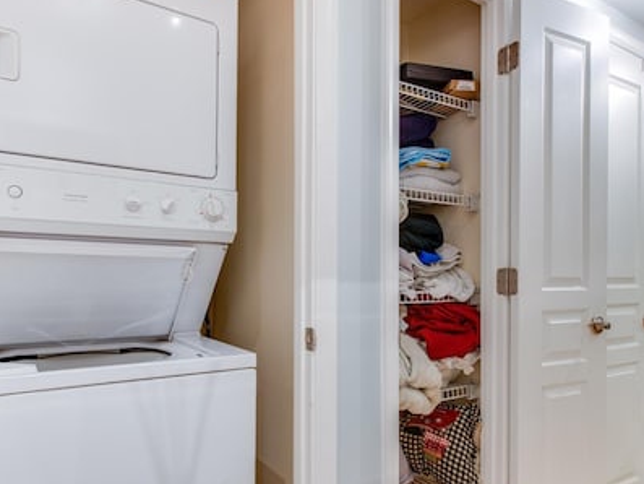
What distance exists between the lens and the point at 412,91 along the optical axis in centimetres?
183

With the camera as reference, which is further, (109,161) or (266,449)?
(266,449)

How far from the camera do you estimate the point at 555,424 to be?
5.66 feet

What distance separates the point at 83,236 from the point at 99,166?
18 cm

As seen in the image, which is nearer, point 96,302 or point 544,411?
point 96,302

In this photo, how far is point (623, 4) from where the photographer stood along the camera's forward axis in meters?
2.23

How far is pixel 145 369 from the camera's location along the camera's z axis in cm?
112

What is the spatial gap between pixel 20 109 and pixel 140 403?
697 mm

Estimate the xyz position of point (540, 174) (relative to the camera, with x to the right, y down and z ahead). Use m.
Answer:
(0.78, -0.24, 1.76)

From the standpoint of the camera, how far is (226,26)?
1438mm

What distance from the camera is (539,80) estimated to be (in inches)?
70.0

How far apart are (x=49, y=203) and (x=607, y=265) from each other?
2.07 meters

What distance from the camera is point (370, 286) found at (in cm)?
138

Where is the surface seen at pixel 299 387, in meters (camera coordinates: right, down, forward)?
(-0.06, 0.38, 1.29)

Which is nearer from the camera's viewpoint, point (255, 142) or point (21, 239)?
point (21, 239)

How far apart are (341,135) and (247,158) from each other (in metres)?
0.55

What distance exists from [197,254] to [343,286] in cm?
43

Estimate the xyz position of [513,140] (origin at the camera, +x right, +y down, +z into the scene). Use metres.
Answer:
(0.68, -0.35, 1.75)

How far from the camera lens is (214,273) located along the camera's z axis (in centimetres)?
151

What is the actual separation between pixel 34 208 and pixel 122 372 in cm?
42

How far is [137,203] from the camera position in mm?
1282
